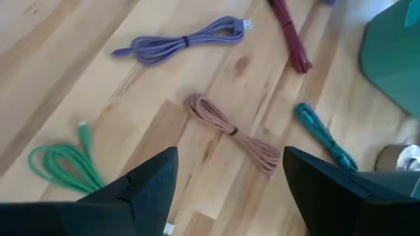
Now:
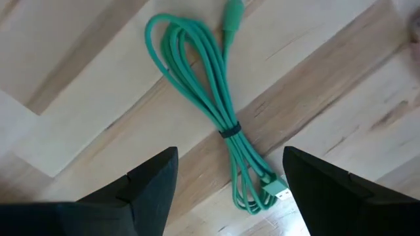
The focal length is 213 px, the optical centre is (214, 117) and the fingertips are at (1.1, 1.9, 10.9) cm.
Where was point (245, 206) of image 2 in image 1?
out of view
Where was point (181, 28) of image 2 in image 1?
[53, 152]
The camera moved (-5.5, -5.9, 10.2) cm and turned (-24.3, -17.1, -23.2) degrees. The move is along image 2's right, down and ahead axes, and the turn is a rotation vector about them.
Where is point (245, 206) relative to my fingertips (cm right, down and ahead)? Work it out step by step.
In image 1: out of view, so can't triangulate
Depth by eye: about 17.7 cm
Right of the camera = (x - centre x) * depth / focal length = (245 - 214) * 17.7 / 213 = 2.6 cm
Down from the camera = (y - centre y) * depth / focal length = (206 - 117) * 17.7 / 213 = 7.4 cm
Offset = (right, down, depth) - fingertips = (2.6, 7.4, 17.7) - (1.1, 1.9, 10.9) = (1.5, 5.5, 6.8) cm
Would the fingertips close on that exact spot? no
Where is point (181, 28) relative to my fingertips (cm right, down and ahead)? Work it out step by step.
In image 1: (53, 152)
Lens distortion: small, but the shift is too small to rely on once the turn is undone
Depth by eye: about 12.3 cm
Right of the camera = (x - centre x) * depth / focal length = (181 - 214) * 12.3 / 213 = -1.9 cm
Down from the camera = (y - centre y) * depth / focal length = (28 - 117) * 12.3 / 213 = -5.1 cm
Offset = (right, down, depth) - fingertips = (-1.9, -5.1, 12.3) - (1.1, 1.9, 10.9) = (-3.0, -7.0, 1.4) cm
Would the fingertips close on that exact spot? no
